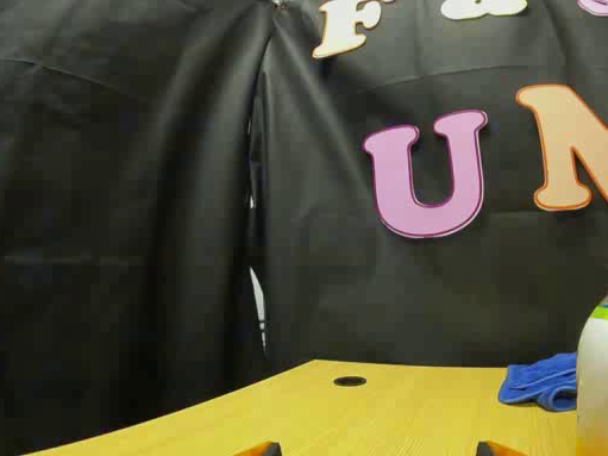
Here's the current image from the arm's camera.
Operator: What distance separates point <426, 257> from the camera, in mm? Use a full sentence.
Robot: Point <426, 257> appears at a camera distance of 844 mm.
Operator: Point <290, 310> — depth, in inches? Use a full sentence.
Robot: Along the camera's viewing axis, point <290, 310> is 35.6 in out.
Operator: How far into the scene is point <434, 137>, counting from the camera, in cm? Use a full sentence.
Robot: Seen from the camera, point <434, 137> lies at a depth of 87.6 cm.
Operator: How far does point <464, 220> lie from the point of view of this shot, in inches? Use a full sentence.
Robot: The camera is separated from point <464, 220> by 31.5 in.
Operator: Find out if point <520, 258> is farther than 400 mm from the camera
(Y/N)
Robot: Y
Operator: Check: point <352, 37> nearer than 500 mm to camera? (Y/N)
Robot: N
